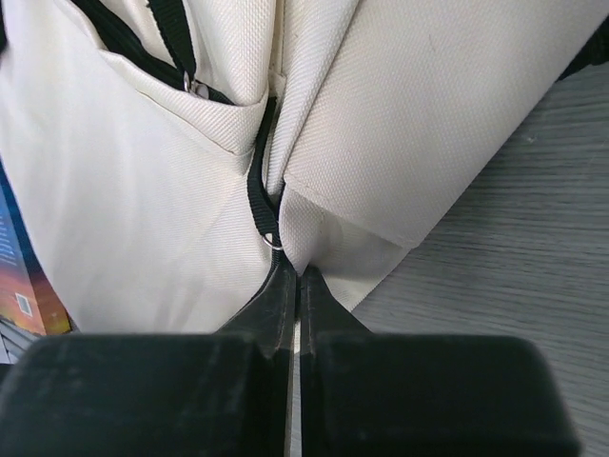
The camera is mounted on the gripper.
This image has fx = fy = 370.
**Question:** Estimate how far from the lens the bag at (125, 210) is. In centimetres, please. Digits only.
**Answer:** 23.2

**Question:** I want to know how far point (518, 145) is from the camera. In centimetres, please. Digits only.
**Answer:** 12.1

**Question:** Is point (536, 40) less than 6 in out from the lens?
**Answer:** yep

